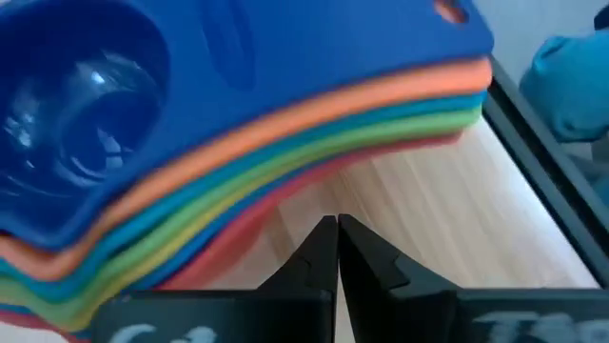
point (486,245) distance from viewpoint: 11 centimetres.
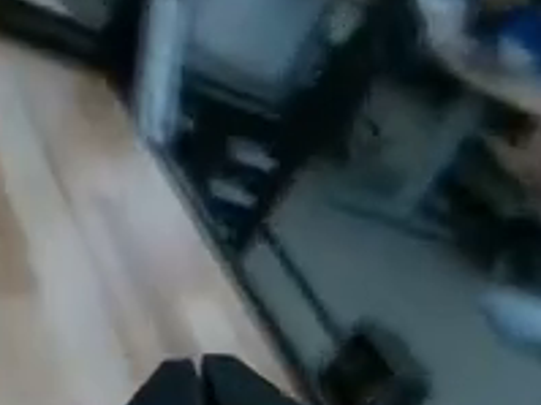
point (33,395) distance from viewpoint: 34 centimetres.
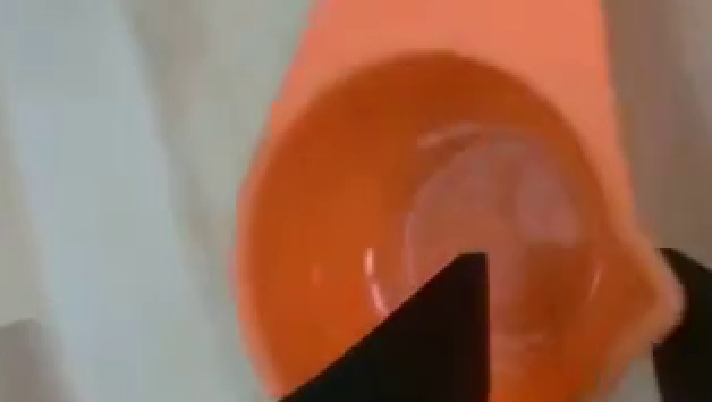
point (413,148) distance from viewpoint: 11 centimetres.
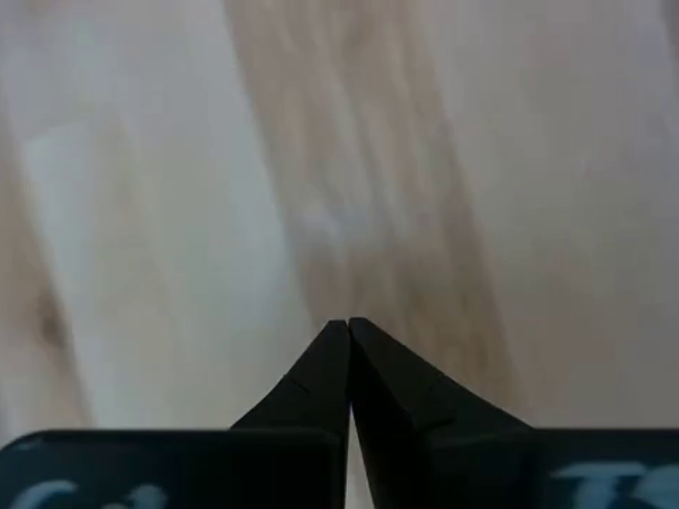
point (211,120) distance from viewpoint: 12 centimetres.
